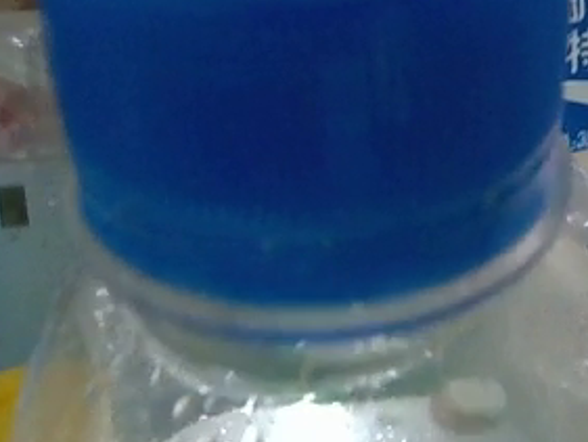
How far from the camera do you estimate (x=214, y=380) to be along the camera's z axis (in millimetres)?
77

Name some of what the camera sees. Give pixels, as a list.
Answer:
- clear blue-capped plastic bottle [331, 279]

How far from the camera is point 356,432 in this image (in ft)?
0.244

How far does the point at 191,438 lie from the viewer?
7.5 centimetres

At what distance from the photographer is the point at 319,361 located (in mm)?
76

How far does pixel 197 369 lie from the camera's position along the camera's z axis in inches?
3.07
